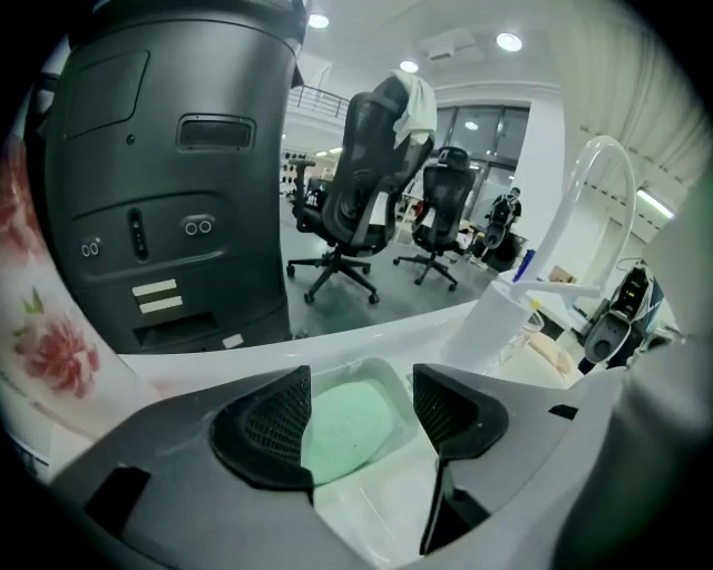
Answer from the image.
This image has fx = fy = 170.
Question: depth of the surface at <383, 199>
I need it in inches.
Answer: Somewhere near 29.7 inches.

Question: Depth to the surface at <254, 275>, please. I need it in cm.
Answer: 35.3 centimetres, roughly.

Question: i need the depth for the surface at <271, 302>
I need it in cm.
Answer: Roughly 42.1 centimetres.

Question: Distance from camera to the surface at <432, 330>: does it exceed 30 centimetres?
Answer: no

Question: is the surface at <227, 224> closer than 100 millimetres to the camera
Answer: no

